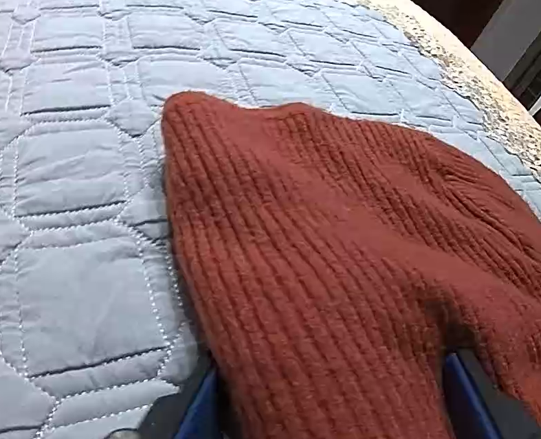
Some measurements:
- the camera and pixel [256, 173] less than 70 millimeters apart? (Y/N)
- N
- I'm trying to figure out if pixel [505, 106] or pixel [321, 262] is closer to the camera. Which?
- pixel [321, 262]
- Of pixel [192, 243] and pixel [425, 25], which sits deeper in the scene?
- pixel [425, 25]
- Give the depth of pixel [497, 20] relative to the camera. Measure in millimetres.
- 2453 millimeters
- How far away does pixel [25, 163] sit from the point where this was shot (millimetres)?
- 149 millimeters
